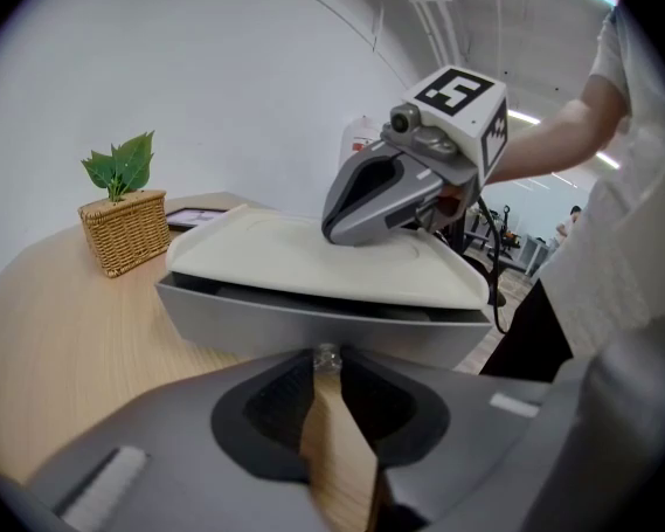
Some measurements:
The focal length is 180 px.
> At what distance from the camera does the surface at x=456, y=225 appear?
1. 19.5 in
2. 33.6 in
2
> Tell me the distance from the viewpoint to the surface at x=459, y=160.
1. 1.2 in
2. 0.7 in
3. 4.3 in
4. 2.3 in
3
> If I'm looking through this camera, how far away is the drawer at x=292, y=324?
1. 4.2 in
2. 2.5 in
1
